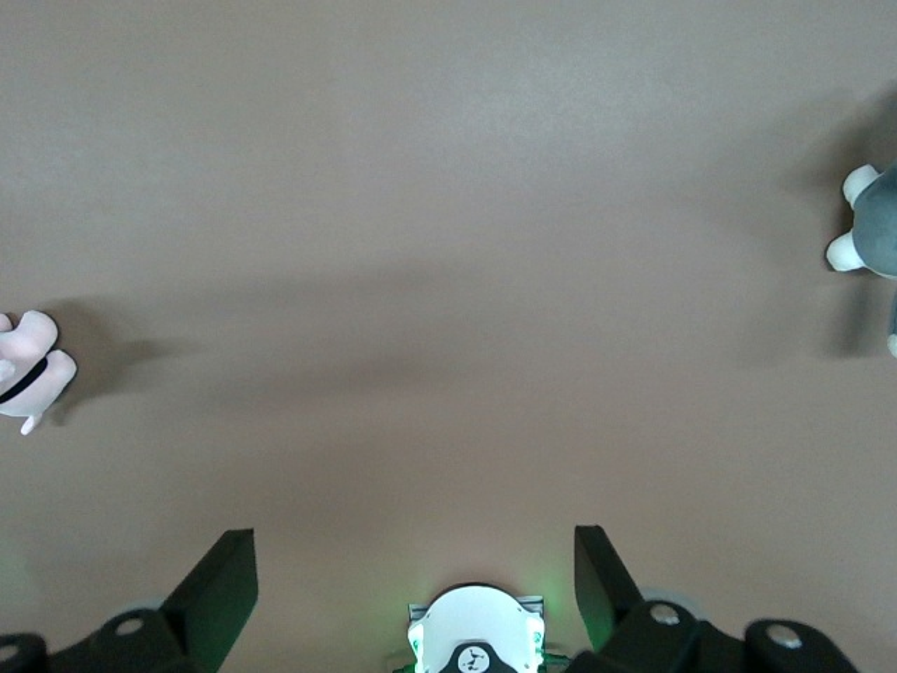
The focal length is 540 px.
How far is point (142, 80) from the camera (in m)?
0.558
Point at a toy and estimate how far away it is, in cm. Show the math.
Pixel: (35, 372)
Opposite edges: (38, 311), (38, 422)
Size in pixels = 422 - 311 = 111 px
Actual size: about 13.4 cm
Depth = focal length * actual size / size in pixels = 540 * 13.4 / 111 = 65.2 cm
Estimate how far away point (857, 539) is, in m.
0.704
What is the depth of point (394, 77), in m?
0.554
